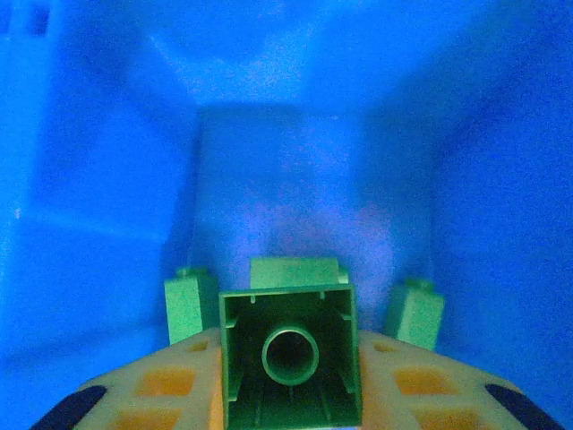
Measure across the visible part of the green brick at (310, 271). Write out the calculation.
Physical size ≈ 4.5 cm
Edge pixels: (251, 273), (347, 270)
Apparent size = √((347 - 251)² + (273 - 270)²) = 96 px
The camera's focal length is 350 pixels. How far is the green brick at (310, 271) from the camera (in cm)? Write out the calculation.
Depth = focal length × physical size / apparent size = 350 × 4.5 / 96 = 16.4 cm
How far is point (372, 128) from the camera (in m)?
0.189
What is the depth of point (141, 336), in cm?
15.5
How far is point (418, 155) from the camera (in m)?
0.185
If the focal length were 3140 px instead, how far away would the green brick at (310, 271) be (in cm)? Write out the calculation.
Depth = focal length × physical size / apparent size = 3140 × 4.5 / 96 = 147.2 cm
